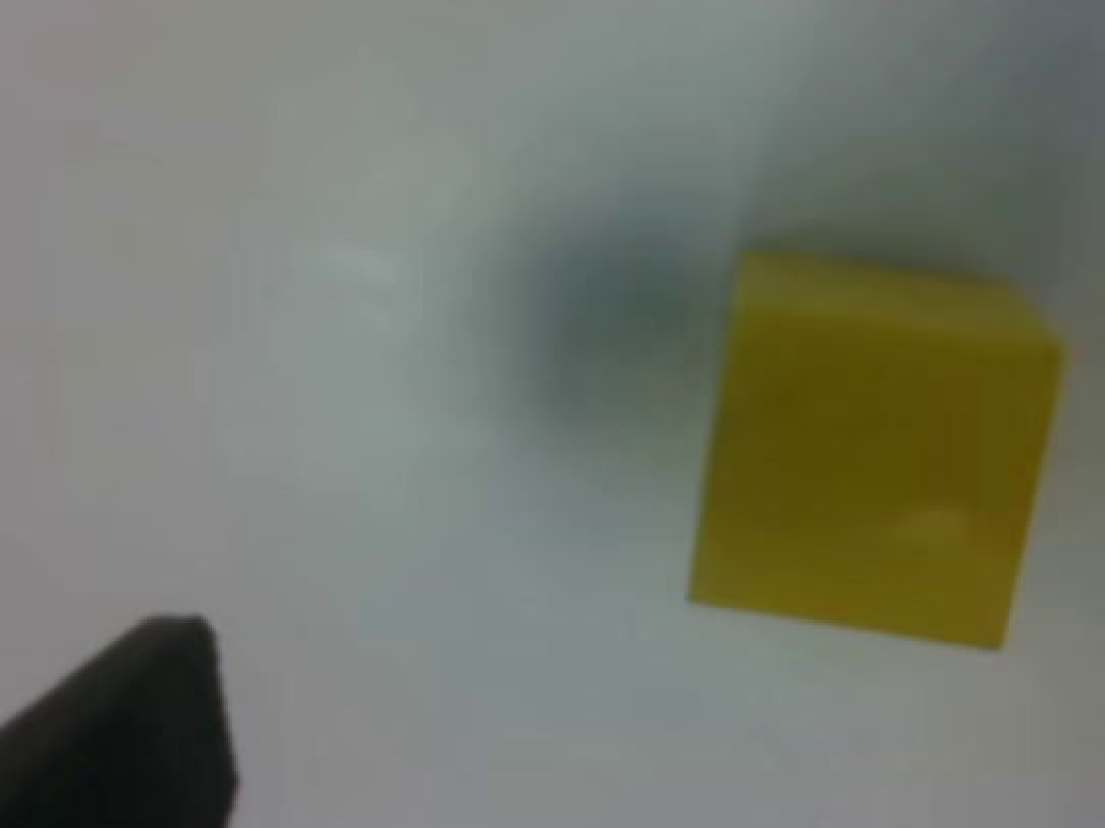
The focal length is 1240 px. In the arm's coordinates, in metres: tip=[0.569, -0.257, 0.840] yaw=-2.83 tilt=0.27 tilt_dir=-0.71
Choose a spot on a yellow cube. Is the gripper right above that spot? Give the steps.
Yellow cube: pixel (871, 452)
Where the gripper would land: (687, 488)
Offset right in the picture ≈ 0.024 m
Offset up in the picture ≈ 0.014 m
Picture right, in the arm's axes = (cos(yaw), sin(yaw)) = (cos(-2.83), sin(-2.83)) = (-0.952, -0.307)
Picture up, in the arm's axes = (-sin(yaw), cos(yaw)) = (0.307, -0.952)
Move = offset right · picture right + offset up · picture up = 0.024 · (-0.952, -0.307) + 0.014 · (0.307, -0.952) = (-0.019, -0.021) m
Target = tip + move = (0.569, -0.257) + (-0.019, -0.021) = (0.550, -0.278) m
Distance to move = √((-0.019)² + (-0.021)²) = 0.028 m
Lined up (within 0.02 m)? 0.028 ≥ 0.02, so no
